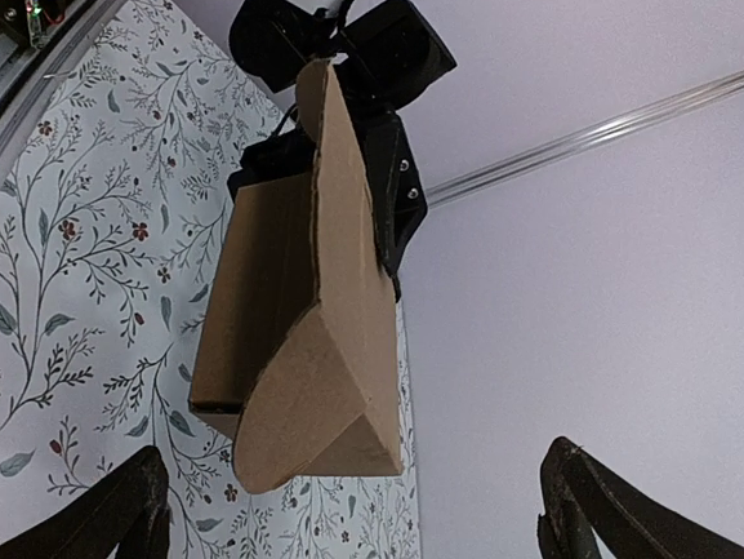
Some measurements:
Q: Where along the depth axis is the cardboard at pixel (297,375), counting from the camera? A rough figure will do.
A: 9 cm
Q: Aligning with the cardboard at pixel (297,375). Lateral correction? Vertical correction? A rough figure will do.
A: 1 cm to the left / 2 cm up
